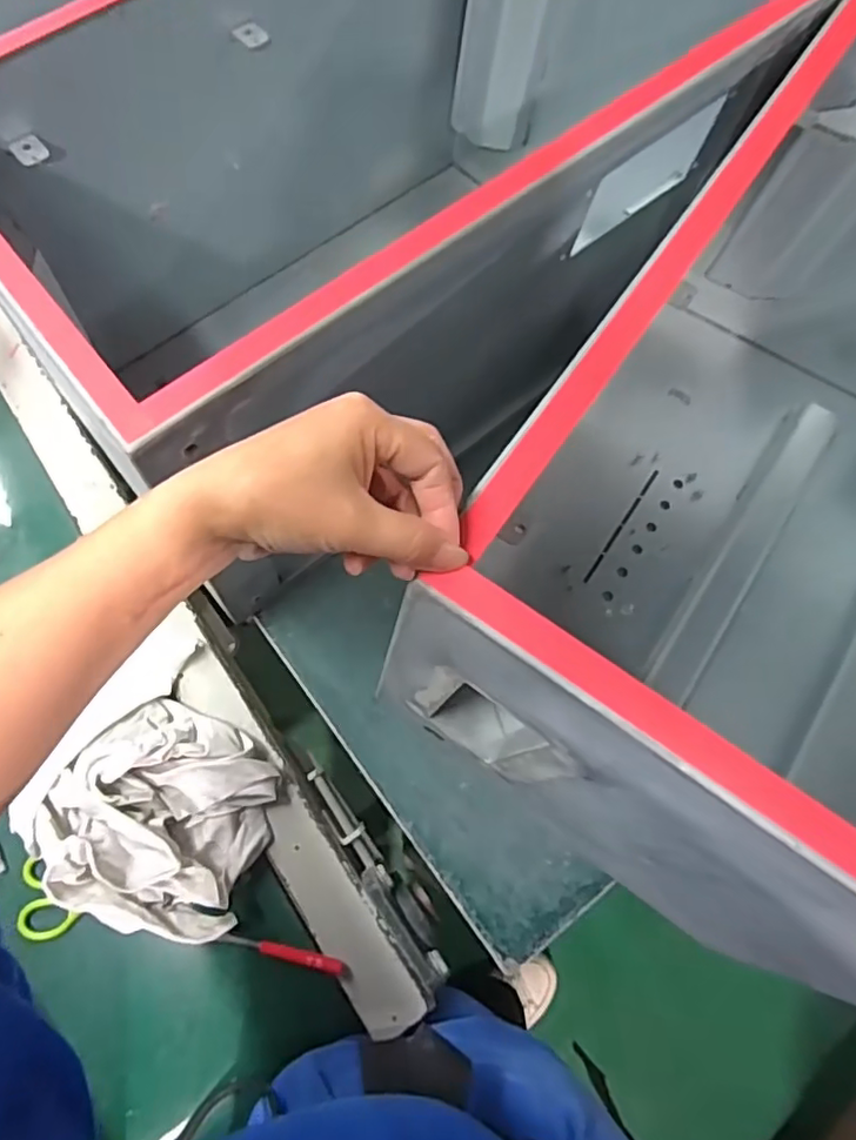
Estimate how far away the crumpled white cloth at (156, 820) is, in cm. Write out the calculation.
Edge pixels: (198, 711), (110, 928)
True size ≈ 17.2 cm
Size in pixels = √((198 - 110)² + (928 - 711)²) = 234 px
Focal length ≈ 660 px
Depth = focal length × true size / size in pixels = 660 × 17.2 / 234 = 48.5 cm
